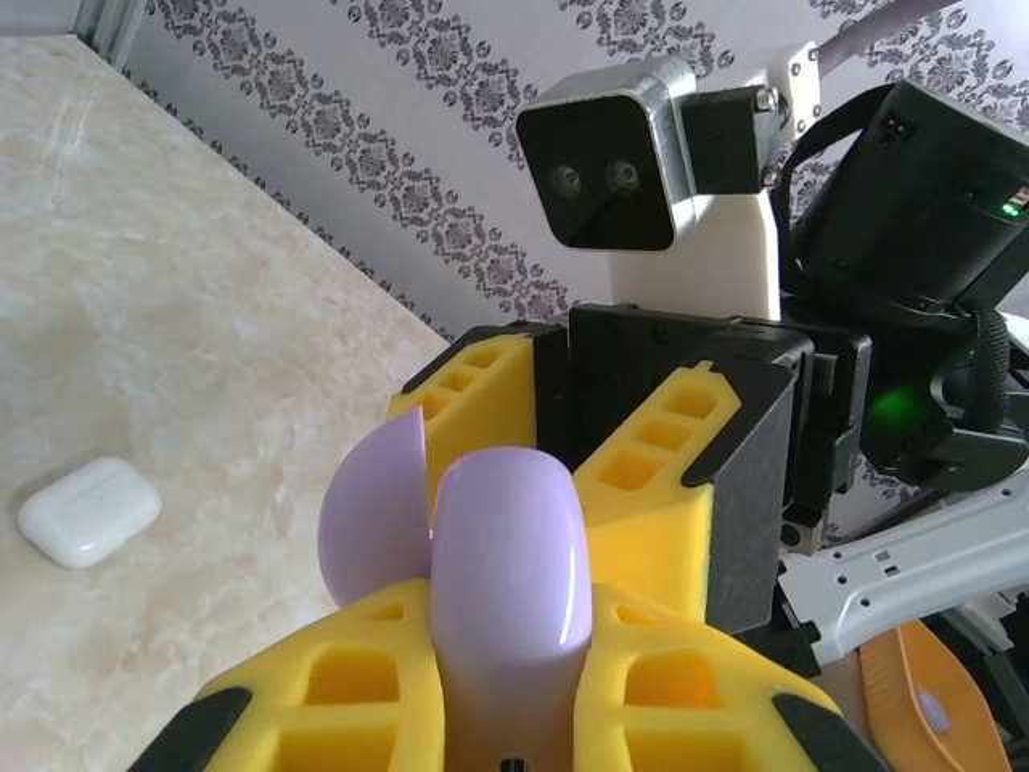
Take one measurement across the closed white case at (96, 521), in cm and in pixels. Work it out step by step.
True size ≈ 4.5 cm
Edges: (63, 476), (116, 548)
Apparent size = sqrt((116 - 63)^2 + (548 - 476)^2) = 89 px
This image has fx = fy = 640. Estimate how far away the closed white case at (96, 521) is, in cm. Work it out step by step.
Distance from the camera = focal length * true size / apparent size = 640 * 4.5 / 89 = 32.4 cm
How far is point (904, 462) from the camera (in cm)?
23.8
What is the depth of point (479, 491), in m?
0.079
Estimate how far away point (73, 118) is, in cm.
52.1
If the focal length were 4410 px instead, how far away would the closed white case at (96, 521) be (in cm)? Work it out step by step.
Distance from the camera = focal length * true size / apparent size = 4410 * 4.5 / 89 = 223.0 cm
